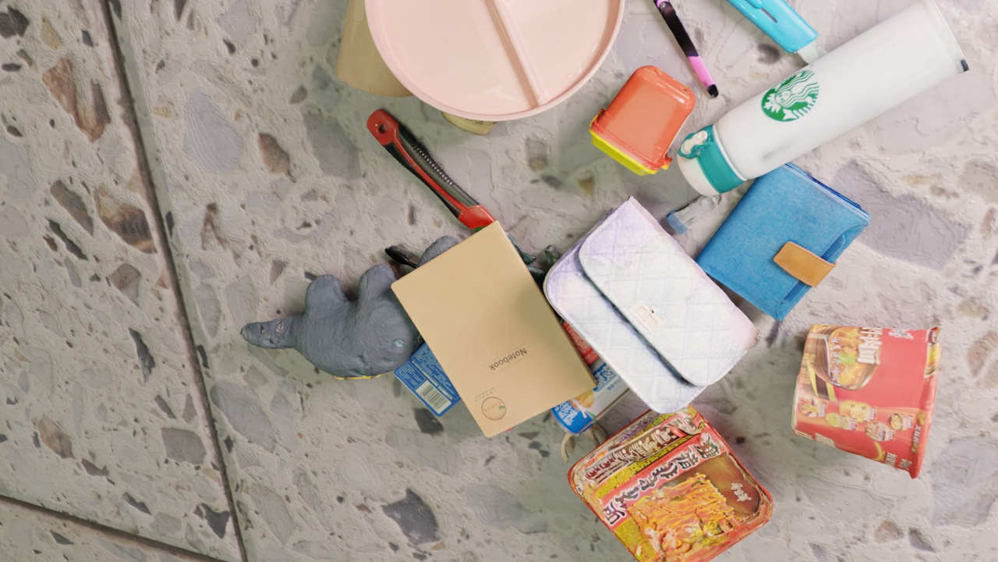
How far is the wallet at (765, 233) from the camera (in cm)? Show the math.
Edge pixels: (826, 185), (740, 296)
Real span ≈ 13.4 cm
Span in the image = √((826 - 740)² + (296 - 185)²) = 140 px
Focal length ≈ 720 px
Depth = focal length × real span / span in the image = 720 × 13.4 / 140 = 68.9 cm
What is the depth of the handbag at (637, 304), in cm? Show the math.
Edge pixels: (580, 238), (717, 381)
Real span ≈ 19.6 cm
Span in the image = √((717 - 580)² + (381 - 238)²) = 198 px
Depth = focal length × real span / span in the image = 720 × 19.6 / 198 = 71.3 cm
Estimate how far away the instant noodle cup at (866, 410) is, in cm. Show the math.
Edge pixels: (912, 329), (912, 478)
Real span ≈ 13.9 cm
Span in the image = 478 - 329 = 149 px
Depth = focal length × real span / span in the image = 720 × 13.9 / 149 = 67.2 cm
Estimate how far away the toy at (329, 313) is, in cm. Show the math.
Edge pixels: (241, 335), (457, 242)
Real span ≈ 28.8 cm
Span in the image = √((457 - 241)² + (335 - 242)²) = 235 px
Depth = focal length × real span / span in the image = 720 × 28.8 / 235 = 88.2 cm
